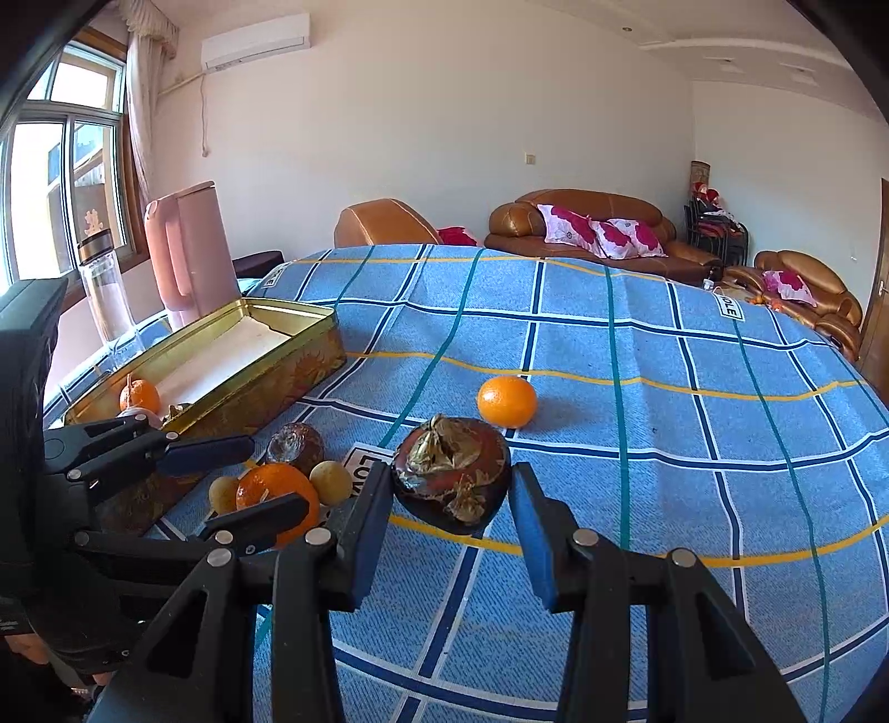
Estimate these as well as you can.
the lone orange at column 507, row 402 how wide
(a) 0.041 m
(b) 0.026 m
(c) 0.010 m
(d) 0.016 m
a
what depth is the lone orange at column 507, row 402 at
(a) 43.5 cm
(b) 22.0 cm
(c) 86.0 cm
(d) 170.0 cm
b
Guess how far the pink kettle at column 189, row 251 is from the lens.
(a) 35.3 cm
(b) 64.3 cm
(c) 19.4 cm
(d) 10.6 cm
a
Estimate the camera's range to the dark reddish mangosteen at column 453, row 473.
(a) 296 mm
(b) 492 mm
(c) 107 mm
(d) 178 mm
c
